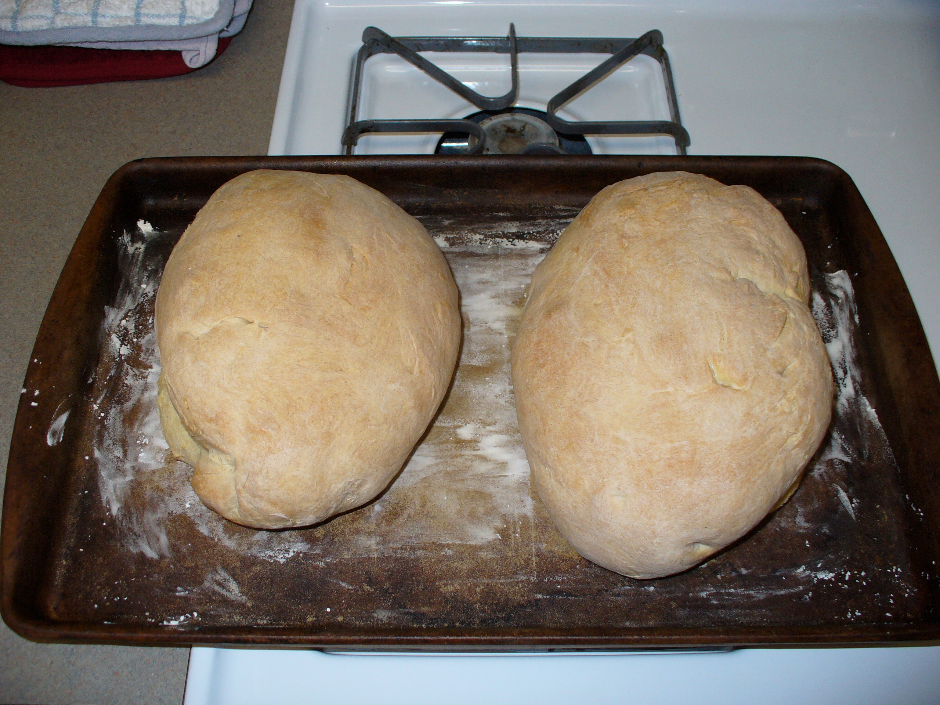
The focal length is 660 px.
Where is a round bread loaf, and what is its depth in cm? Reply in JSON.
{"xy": [670, 372], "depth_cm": 30.0}
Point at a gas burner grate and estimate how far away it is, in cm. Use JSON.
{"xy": [500, 106], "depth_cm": 44.8}
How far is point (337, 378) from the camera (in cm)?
30.6
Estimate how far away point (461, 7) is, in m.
0.511
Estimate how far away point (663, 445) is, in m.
0.295
